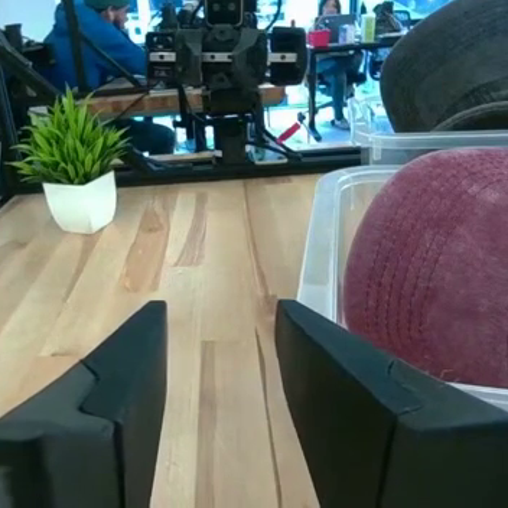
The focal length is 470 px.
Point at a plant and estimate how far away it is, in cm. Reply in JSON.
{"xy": [69, 146], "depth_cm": 54.9}
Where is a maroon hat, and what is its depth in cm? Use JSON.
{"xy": [497, 274], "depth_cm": 19.7}
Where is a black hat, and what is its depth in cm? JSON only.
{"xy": [500, 65], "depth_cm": 37.2}
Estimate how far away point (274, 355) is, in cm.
35.6
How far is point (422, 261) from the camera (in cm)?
21.7
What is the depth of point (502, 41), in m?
0.371
